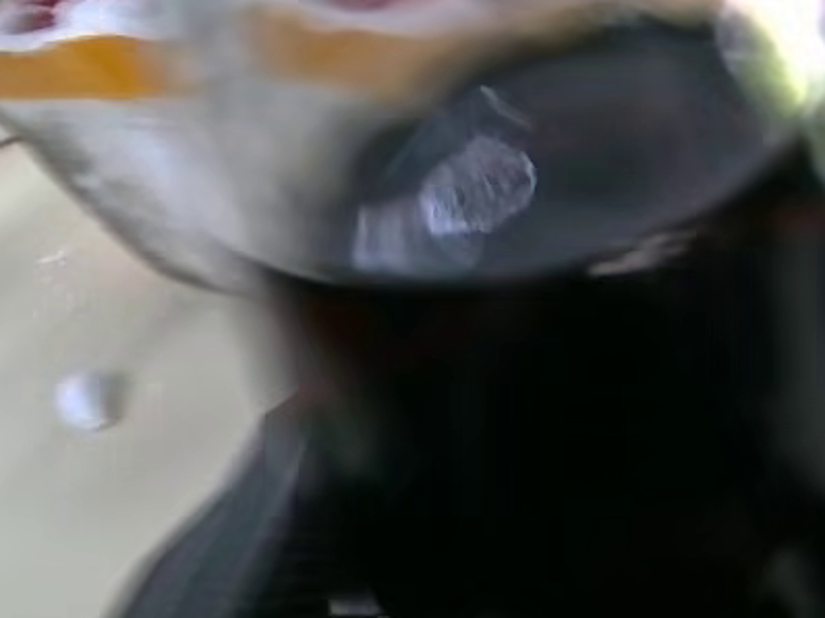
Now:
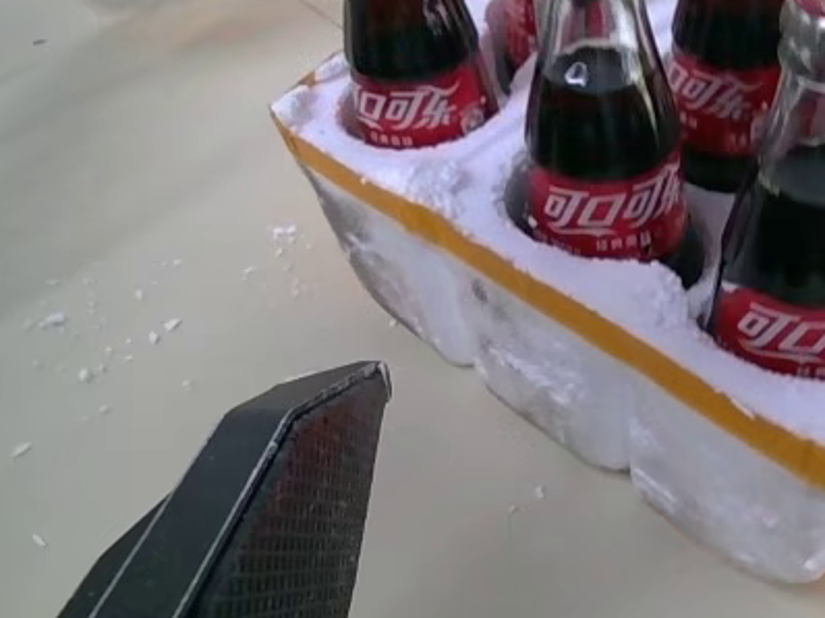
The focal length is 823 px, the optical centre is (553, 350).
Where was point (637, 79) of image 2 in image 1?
out of view
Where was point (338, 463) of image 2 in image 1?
on the gripper
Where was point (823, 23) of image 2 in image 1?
out of view
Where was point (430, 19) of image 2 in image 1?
out of view
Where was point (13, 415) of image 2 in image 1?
out of view
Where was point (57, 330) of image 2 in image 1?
out of view
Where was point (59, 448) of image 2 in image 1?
out of view
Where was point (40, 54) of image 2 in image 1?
out of view
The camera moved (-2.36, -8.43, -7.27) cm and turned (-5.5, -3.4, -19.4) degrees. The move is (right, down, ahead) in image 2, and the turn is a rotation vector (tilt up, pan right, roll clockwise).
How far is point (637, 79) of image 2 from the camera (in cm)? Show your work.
In image 1: out of view, so can't triangulate
Depth ≈ 22.1 cm
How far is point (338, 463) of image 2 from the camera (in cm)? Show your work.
In image 1: it moves with the camera, so can't triangulate
Depth ≈ 8.5 cm
